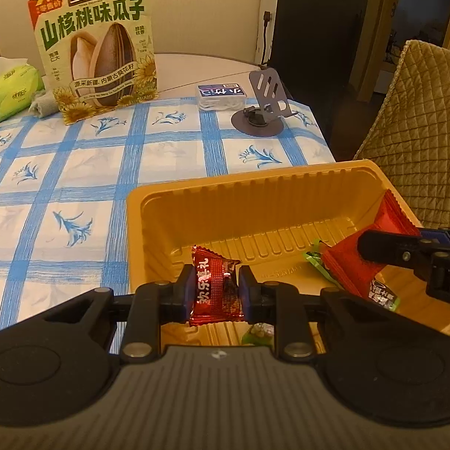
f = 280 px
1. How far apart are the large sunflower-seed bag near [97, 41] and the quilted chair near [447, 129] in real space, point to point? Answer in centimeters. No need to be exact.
76
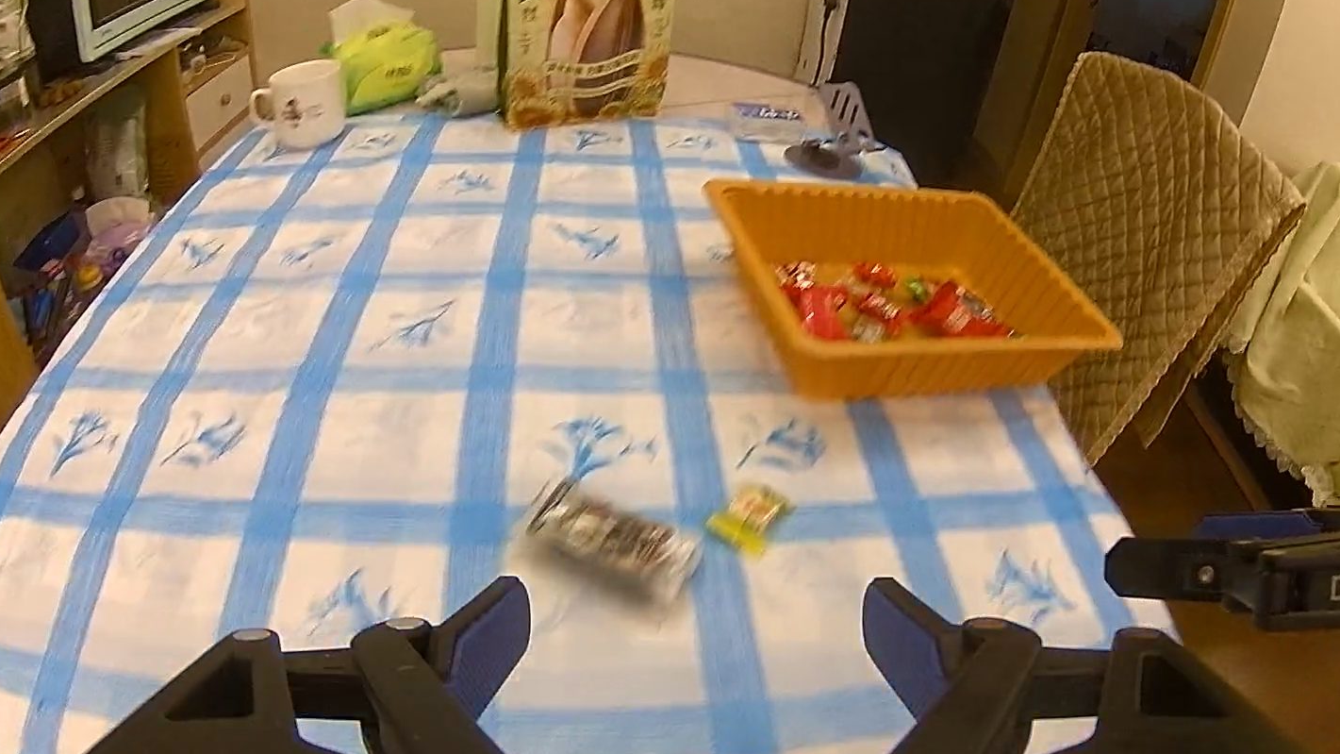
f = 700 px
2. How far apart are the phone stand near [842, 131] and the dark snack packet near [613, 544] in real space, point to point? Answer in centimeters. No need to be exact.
56
